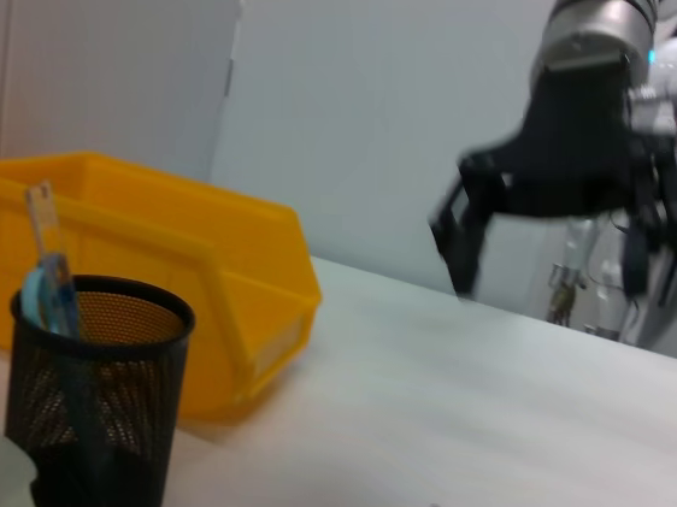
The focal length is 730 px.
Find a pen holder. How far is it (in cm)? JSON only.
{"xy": [92, 398], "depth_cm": 31.2}
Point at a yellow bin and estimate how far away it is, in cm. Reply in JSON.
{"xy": [142, 246], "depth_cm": 43.0}
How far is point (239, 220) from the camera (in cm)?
54.3
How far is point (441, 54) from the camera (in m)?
0.796
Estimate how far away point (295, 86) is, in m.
0.851
